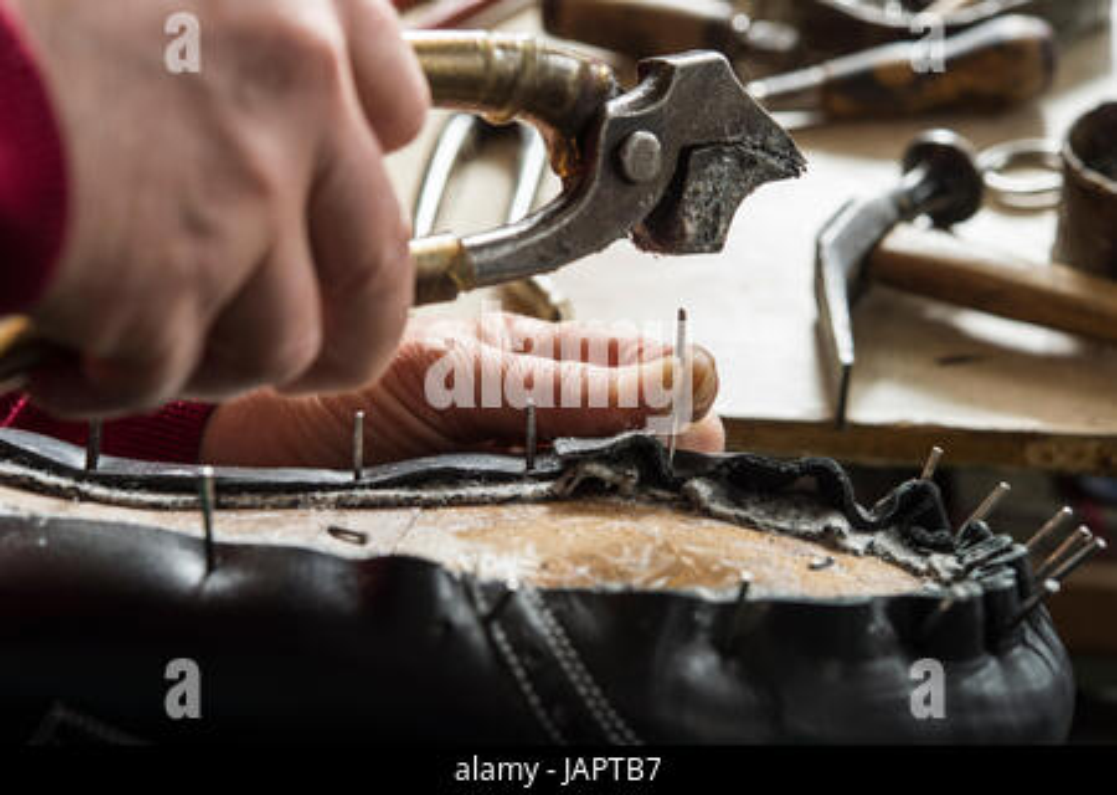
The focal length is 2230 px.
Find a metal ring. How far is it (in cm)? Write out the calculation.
Position in the image: (1023, 185)
Opposite edges: (979, 165), (1061, 182)
Size in the image = sqrt((1061 - 979)^2 + (182 - 165)^2) = 84 px
Actual size: about 2.3 cm
Distance = focal length * actual size / size in the image = 2230 * 2.3 / 84 = 61.1 cm
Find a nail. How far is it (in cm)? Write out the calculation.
Position in the image: (678, 383)
Opposite edges: (673, 465), (683, 309)
Size in the image = sqrt((683 - 673)^2 + (465 - 309)^2) = 156 px
Actual size: about 2.8 cm
Distance = focal length * actual size / size in the image = 2230 * 2.8 / 156 = 40.0 cm
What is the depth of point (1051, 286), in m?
0.525
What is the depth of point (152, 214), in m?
0.299
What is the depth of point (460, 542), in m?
0.366
